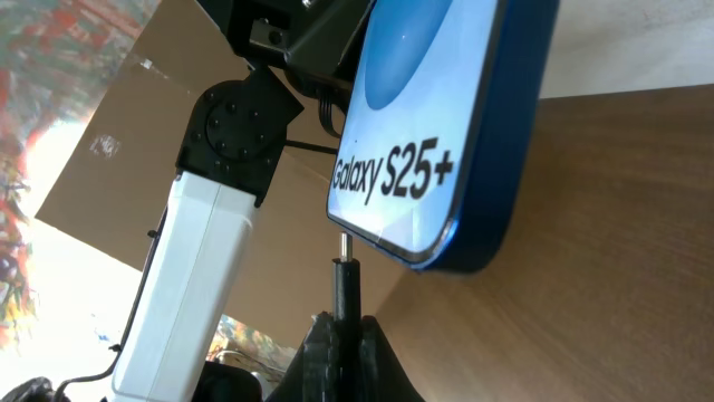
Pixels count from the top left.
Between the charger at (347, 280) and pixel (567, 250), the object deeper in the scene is pixel (567, 250).
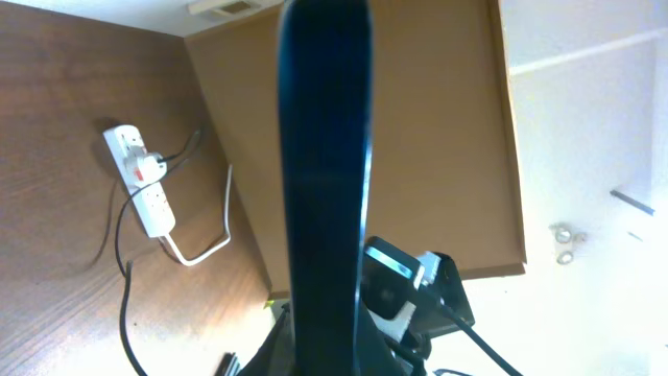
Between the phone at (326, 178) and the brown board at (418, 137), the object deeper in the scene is the brown board.
